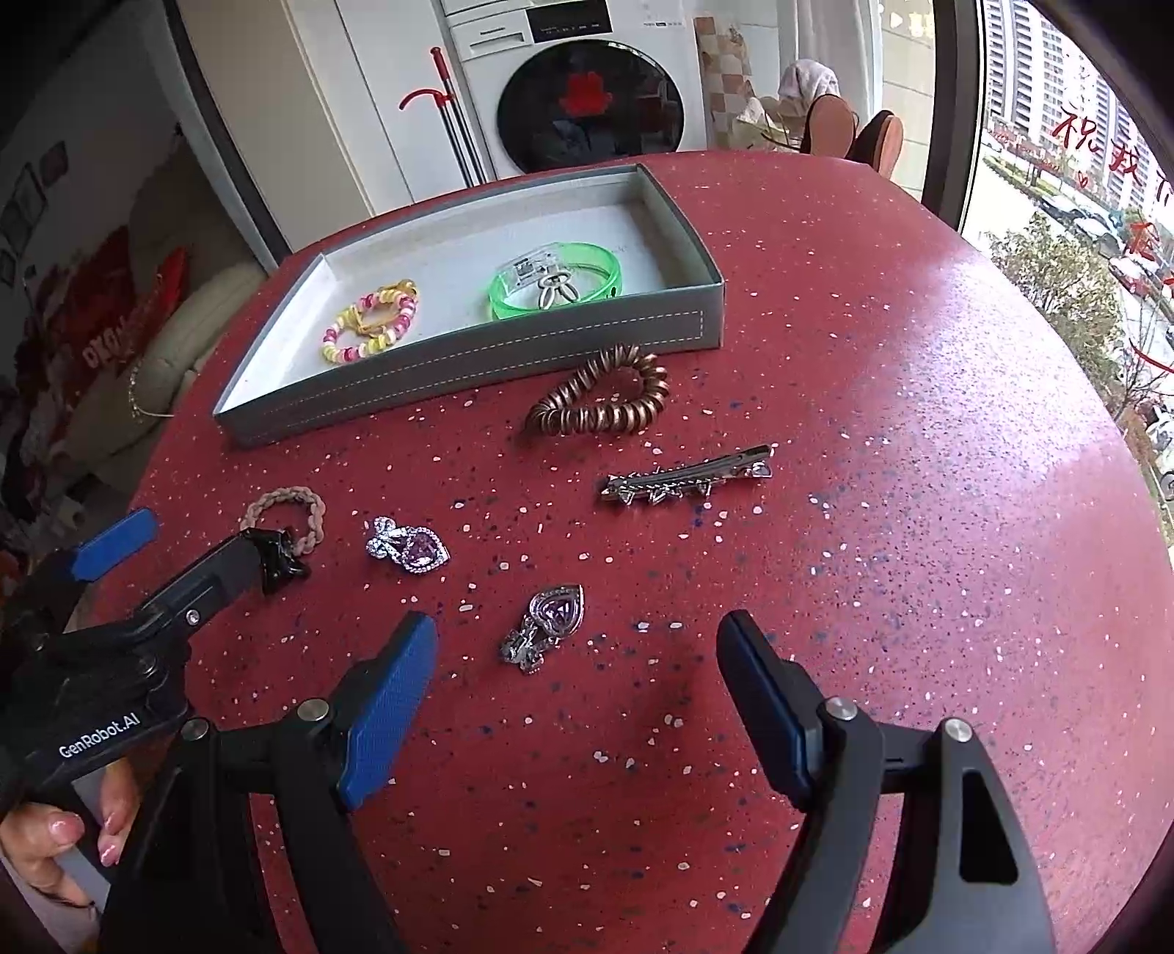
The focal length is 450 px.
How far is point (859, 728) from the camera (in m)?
0.063
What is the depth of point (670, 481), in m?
0.162
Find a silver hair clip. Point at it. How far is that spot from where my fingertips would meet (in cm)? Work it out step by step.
Where the fingertips would meet: pixel (578, 625), depth: about 12.9 cm
Silver hair clip: pixel (698, 478), depth: about 15.9 cm
Forward = object depth - fingertip depth = 15.9 - 12.9 = 3.0 cm
Right of the fingertips: about 4.4 cm
Down from the fingertips: about -4.5 cm
Distance = sqrt(forward^2 + right^2 + down^2) = sqrt(3.0^2 + 4.4^2 + (-4.5)^2) = 7.0 cm
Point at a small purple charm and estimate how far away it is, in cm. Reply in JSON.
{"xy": [413, 548], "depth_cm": 16.5}
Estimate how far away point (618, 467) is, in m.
0.177
